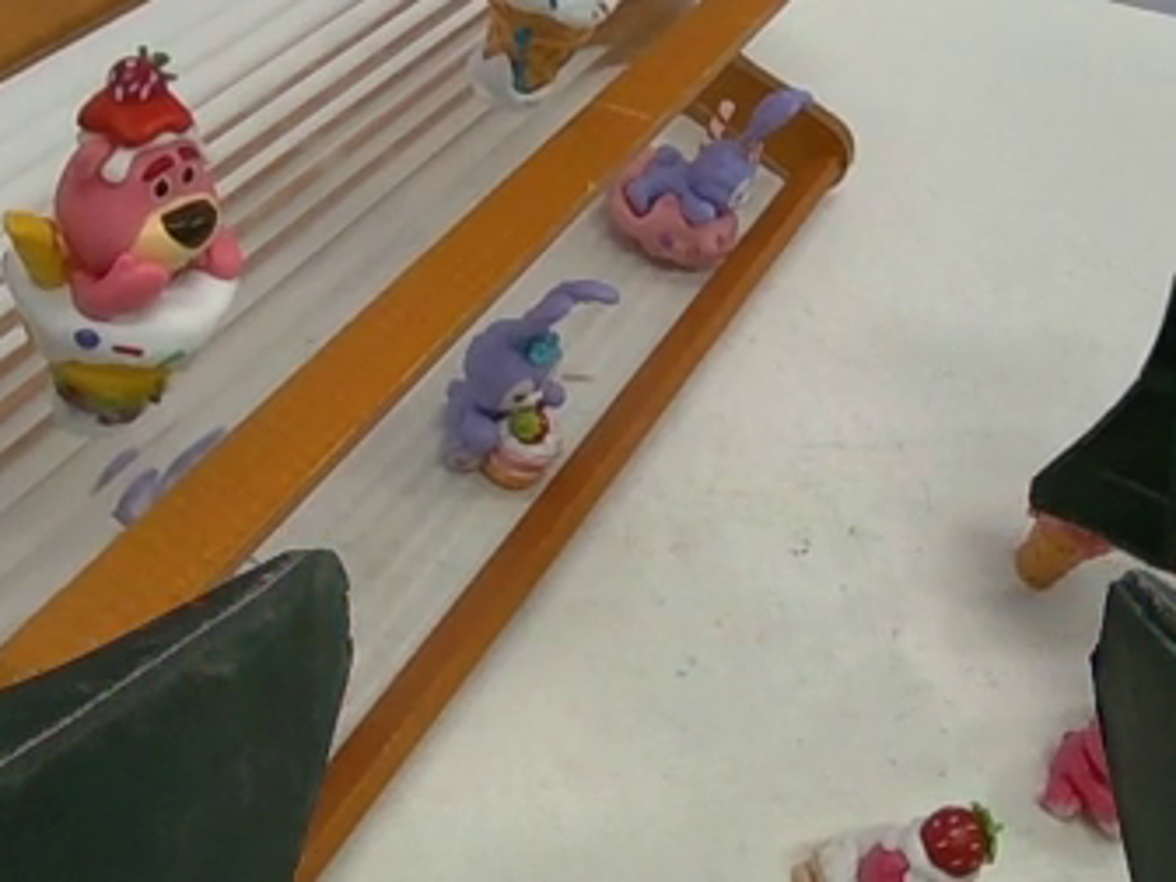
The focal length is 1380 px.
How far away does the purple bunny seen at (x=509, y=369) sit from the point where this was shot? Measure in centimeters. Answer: About 47 centimeters.
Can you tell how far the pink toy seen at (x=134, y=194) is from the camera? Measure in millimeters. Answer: I'd say 243 millimeters.
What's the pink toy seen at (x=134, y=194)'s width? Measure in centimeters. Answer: Somewhere near 3 centimeters.
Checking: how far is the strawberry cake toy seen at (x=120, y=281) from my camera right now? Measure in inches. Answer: Around 10 inches.
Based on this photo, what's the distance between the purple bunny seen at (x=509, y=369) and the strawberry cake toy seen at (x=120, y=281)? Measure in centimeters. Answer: Around 23 centimeters, point to point.
